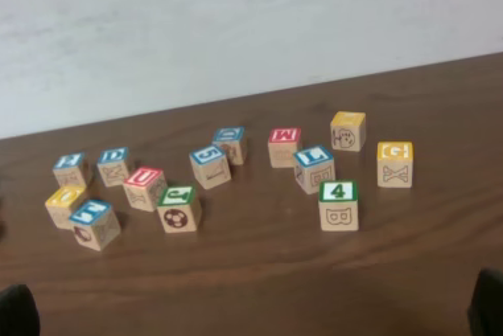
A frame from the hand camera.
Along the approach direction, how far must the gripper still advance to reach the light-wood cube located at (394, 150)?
282 millimetres.
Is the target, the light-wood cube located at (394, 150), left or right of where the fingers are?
Right.
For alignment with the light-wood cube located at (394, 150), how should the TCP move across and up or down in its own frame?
Right 132 millimetres and down 79 millimetres.
